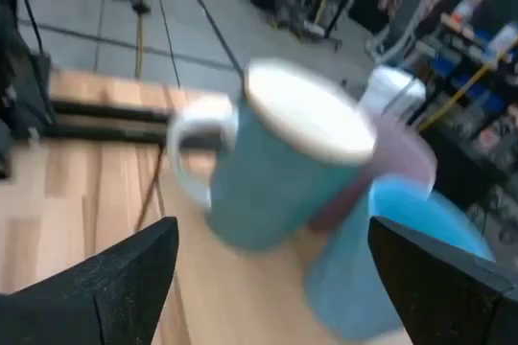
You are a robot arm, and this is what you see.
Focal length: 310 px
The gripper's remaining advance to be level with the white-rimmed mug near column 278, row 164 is 0.07 m.
